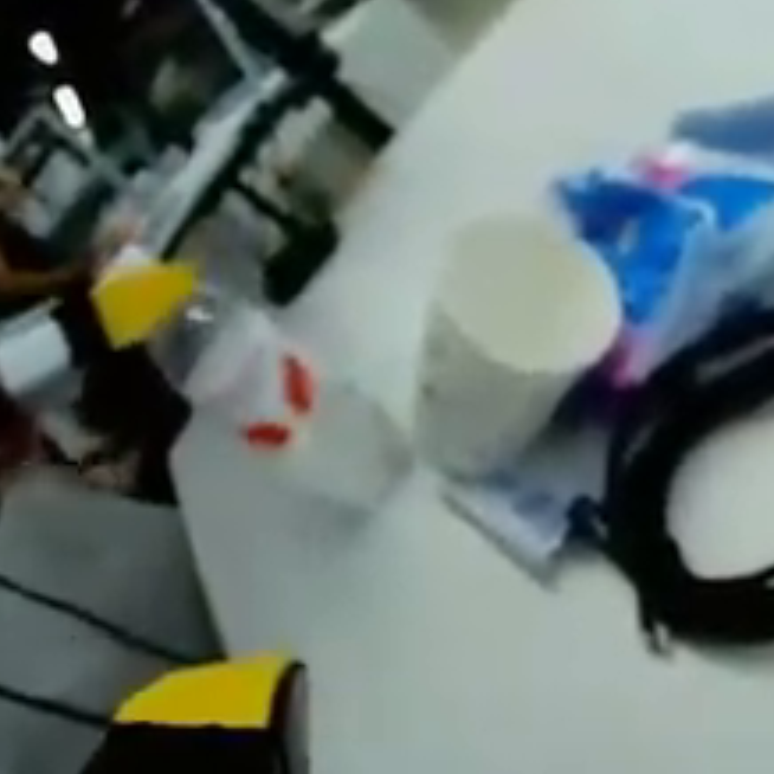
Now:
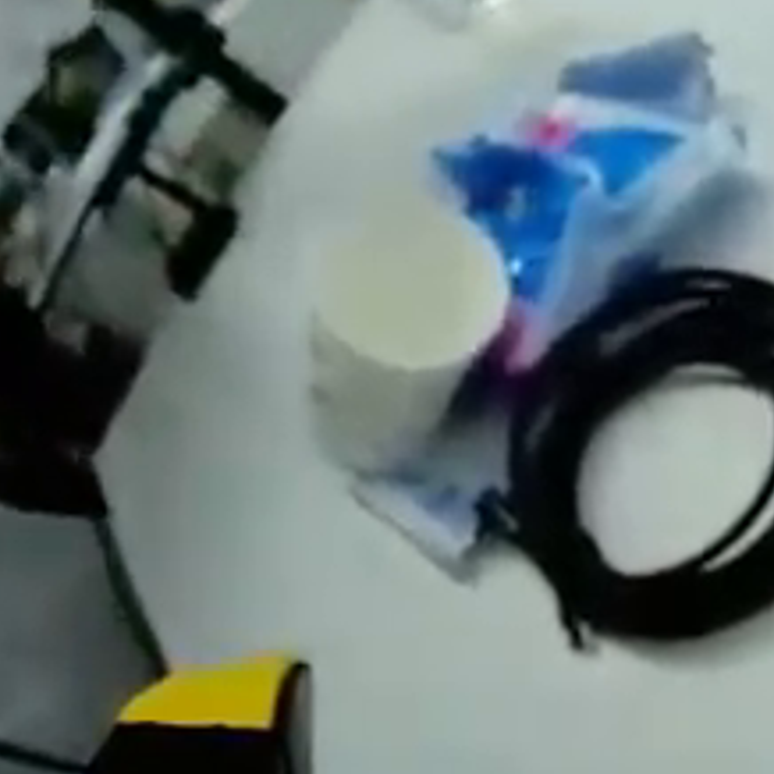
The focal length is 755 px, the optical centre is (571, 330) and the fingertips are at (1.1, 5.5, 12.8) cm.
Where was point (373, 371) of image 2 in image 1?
[491, 372]
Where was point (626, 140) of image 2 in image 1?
[735, 185]
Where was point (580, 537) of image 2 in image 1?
[666, 546]
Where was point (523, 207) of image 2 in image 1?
[635, 240]
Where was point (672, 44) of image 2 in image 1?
out of view
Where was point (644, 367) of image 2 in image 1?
[739, 396]
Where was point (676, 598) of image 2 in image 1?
[751, 605]
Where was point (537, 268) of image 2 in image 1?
[649, 295]
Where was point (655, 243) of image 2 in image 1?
[757, 283]
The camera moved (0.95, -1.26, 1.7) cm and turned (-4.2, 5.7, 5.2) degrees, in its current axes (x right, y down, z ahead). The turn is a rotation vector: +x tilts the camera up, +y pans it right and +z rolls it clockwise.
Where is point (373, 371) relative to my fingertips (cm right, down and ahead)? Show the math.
In image 1: (491, 372)
Lens distortion: small
Without the rotation = (491, 372) rotated by (4.2, -5.7, -5.2) degrees = (416, 327)
Shift in y = 327 - 371 = -44 px
Pixels from centre = 327 - 330 = -3 px
Depth = (focal length · move down - pixels from centre · move ahead) / shift = (755 · (-1.26) - (-3) · 1.7) / (-44) = (-951.3 - (-5.1)) / (-44) = -946.2 / (-44) = 21.5 cm
Right of the camera ≈ -5.8 cm
Down from the camera ≈ 1.2 cm
From the fingertips = (right, down, depth) - fingertips = (-5.8, 1.2, 21.5) - (1.1, 5.5, 12.8) = (-6.9, -4.3, 8.7) cm
Would the fingertips close on that exact spot? no
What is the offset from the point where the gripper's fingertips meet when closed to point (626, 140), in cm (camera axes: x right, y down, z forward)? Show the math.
In image 1: (735, 185)
Lens distortion: small
Without the rotation = (735, 185) rotated by (4.2, -5.7, -5.2) degrees = (644, 118)
Shift in y = 118 - 140 = -22 px
Pixels from centre = 118 - 330 = -212 px
Depth = (focal length · move down - pixels from centre · move ahead) / shift = (755 · (-1.26) - (-212) · 1.7) / (-22) = (-951.3 - (-360.4)) / (-22) = -590.9 / (-22) = 26.9 cm
Right of the camera ≈ 2.0 cm
Down from the camera ≈ -7.0 cm
From the fingertips = (right, down, depth) - fingertips = (2.0, -7.0, 26.9) - (1.1, 5.5, 12.8) = (0.9, -12.5, 14.1) cm
Would the fingertips close on that exact spot? no
